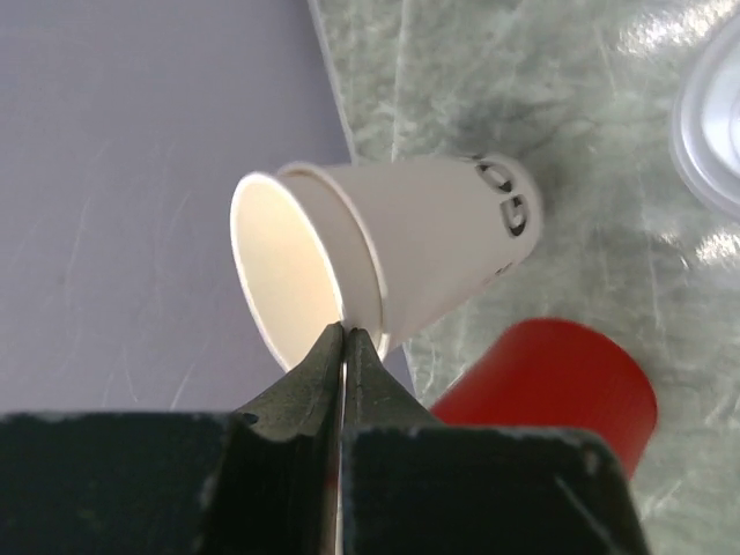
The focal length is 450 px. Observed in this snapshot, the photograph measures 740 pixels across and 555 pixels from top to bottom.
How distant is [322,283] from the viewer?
0.197m

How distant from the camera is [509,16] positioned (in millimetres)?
224

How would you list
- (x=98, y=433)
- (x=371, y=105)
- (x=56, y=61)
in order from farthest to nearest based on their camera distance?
1. (x=371, y=105)
2. (x=56, y=61)
3. (x=98, y=433)

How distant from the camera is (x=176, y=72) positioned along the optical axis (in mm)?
279

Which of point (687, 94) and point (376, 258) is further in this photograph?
point (687, 94)

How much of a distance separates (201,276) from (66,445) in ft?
0.920

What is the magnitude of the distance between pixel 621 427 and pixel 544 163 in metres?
0.144

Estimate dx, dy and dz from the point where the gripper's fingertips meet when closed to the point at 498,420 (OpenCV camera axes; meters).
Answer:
(0.068, 0.048, 0.064)

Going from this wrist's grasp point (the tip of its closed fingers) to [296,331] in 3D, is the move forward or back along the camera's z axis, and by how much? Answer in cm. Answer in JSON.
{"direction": "forward", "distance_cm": 4.5}

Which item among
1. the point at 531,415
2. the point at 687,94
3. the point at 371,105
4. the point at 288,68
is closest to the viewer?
the point at 687,94

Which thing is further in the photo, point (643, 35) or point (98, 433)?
point (643, 35)

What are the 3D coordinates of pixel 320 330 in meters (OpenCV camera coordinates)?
(-0.020, 0.021, 0.193)

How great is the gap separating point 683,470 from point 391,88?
29.2cm

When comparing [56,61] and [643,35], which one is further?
[56,61]

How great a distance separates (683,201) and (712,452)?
14.4 cm

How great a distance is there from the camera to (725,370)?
8.86 inches

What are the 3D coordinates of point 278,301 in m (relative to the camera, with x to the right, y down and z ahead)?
(-0.039, 0.009, 0.196)

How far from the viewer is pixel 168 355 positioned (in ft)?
0.941

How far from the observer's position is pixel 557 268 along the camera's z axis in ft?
0.868

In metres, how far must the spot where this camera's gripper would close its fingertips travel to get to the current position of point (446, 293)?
0.042

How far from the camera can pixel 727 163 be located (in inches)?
7.20

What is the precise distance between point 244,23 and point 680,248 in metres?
0.298

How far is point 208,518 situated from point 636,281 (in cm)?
25.6

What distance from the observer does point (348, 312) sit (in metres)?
0.140

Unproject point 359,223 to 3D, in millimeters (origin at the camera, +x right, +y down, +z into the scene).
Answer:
(-3, -18, 141)

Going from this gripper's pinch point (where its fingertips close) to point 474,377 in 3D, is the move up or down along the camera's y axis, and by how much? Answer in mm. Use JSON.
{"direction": "down", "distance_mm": 36}

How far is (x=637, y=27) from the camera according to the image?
19.1 centimetres
